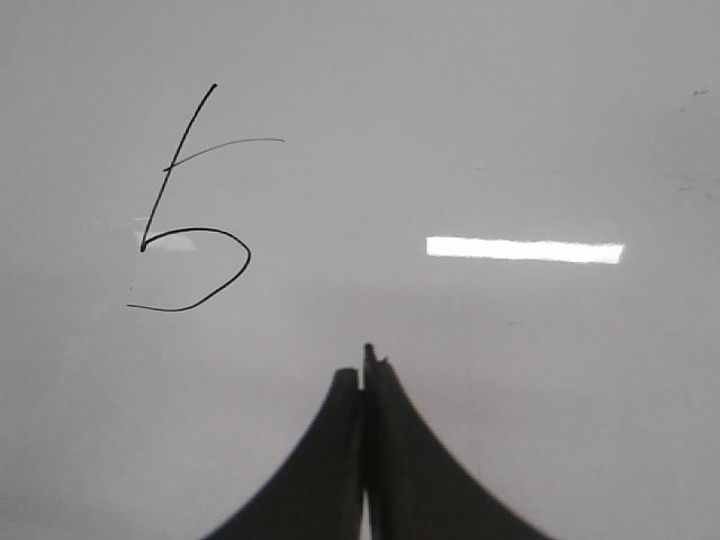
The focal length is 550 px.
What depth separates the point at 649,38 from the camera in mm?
349

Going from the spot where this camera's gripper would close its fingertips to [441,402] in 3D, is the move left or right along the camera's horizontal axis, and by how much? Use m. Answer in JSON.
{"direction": "right", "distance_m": 0.053}

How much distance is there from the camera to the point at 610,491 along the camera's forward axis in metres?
0.343

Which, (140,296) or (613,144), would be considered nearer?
(613,144)

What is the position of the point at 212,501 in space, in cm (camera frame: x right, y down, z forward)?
(-10.2, 17.2, 39.4)

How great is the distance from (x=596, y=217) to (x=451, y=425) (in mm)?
163

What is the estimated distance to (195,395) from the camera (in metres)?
0.399

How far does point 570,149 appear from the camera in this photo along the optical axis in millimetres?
356

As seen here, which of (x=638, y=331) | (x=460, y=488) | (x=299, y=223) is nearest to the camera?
(x=460, y=488)

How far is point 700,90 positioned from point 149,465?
445 mm

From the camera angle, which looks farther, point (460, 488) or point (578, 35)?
point (578, 35)

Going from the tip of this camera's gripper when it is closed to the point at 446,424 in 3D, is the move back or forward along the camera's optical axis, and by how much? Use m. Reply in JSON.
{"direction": "forward", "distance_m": 0.248}

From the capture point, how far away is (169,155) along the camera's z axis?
0.409 m

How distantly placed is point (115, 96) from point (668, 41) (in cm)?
38.2

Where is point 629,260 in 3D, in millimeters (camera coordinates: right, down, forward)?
(170, 2, 347)

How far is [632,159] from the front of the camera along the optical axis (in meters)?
0.349

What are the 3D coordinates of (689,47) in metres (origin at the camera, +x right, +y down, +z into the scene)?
(0.206, -0.129, 0.345)

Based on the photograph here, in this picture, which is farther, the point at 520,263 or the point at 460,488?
the point at 520,263

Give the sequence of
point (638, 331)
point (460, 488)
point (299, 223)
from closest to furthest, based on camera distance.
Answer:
point (460, 488), point (638, 331), point (299, 223)

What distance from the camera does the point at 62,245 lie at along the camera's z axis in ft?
1.390

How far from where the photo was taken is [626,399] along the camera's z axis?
13.53 inches

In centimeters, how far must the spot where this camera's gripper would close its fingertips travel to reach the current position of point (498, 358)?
26.1

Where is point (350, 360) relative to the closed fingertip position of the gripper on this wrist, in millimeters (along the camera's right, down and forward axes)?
(-7, 39, 262)

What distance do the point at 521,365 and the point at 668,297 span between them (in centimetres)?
9.7

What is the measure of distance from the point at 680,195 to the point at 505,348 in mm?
142

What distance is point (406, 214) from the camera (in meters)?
0.375
